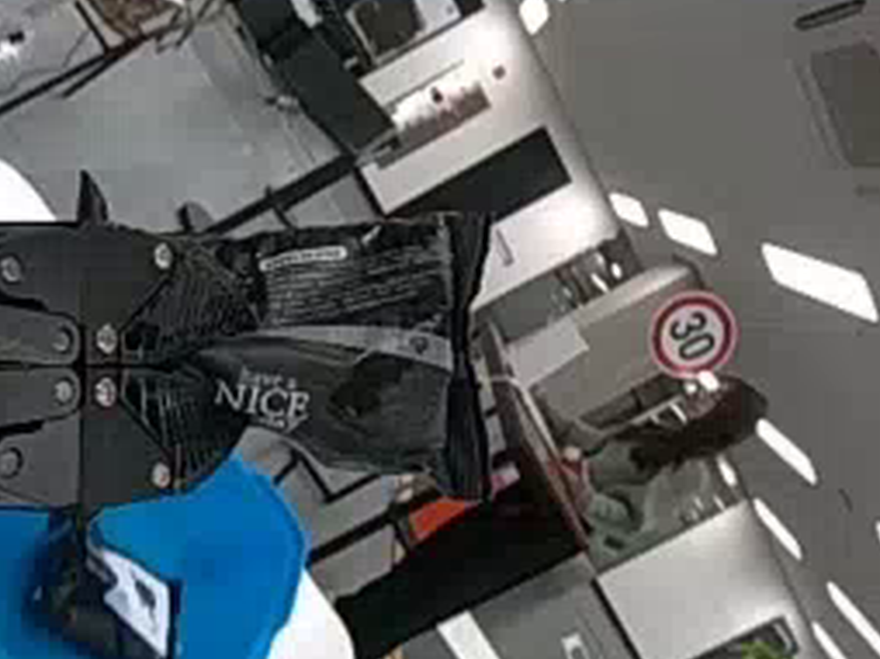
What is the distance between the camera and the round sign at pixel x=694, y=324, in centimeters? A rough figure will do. 381 cm.
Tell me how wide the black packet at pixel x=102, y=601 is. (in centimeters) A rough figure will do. 10 cm.
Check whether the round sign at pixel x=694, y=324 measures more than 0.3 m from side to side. Yes.
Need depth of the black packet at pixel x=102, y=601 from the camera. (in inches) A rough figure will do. 17 in.
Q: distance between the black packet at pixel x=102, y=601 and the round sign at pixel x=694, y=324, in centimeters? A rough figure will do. 362 cm.
